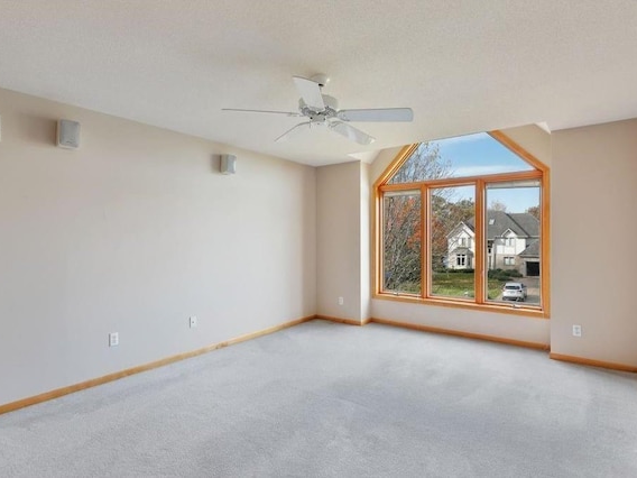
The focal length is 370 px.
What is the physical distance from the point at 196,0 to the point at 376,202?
13.5 ft

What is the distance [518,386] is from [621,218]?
6.30 ft

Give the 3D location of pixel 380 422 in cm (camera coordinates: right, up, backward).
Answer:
(44, -130, -263)

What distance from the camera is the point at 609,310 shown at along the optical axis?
3580 millimetres

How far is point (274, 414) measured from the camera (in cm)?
275

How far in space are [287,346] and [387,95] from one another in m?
2.99

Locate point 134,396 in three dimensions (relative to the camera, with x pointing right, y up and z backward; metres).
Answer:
(-1.52, -1.30, -3.09)

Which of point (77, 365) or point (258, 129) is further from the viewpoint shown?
point (258, 129)

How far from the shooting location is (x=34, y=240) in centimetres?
300

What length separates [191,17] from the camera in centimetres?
194

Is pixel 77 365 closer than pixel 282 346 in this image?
Yes

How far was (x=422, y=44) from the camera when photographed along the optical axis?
7.12 ft

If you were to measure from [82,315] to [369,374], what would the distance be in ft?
8.63

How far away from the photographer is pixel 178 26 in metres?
2.03

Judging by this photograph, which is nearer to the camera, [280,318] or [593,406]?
[593,406]

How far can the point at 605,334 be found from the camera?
3602mm

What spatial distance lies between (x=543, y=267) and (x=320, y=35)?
378 cm

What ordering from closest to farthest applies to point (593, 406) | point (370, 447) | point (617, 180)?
point (370, 447), point (593, 406), point (617, 180)

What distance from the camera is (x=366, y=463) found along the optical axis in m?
2.15

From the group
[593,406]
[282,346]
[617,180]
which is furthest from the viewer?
[282,346]

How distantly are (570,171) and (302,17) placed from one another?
10.7 feet

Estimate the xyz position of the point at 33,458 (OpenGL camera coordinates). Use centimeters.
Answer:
(-170, -131, -225)

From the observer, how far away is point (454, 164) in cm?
498
